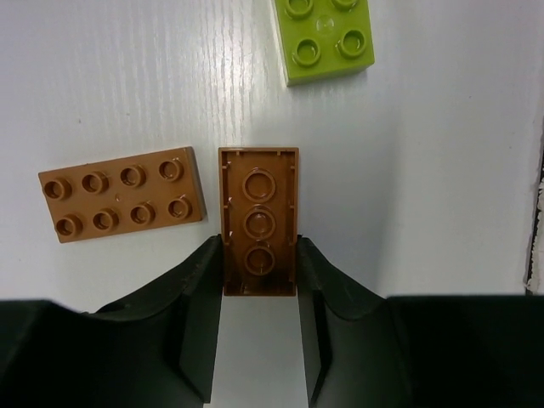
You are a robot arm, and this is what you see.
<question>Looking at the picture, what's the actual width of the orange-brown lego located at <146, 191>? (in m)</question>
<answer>0.031 m</answer>
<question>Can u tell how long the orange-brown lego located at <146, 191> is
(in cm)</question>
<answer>6.4 cm</answer>
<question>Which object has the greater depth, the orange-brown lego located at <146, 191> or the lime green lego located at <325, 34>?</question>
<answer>the orange-brown lego</answer>
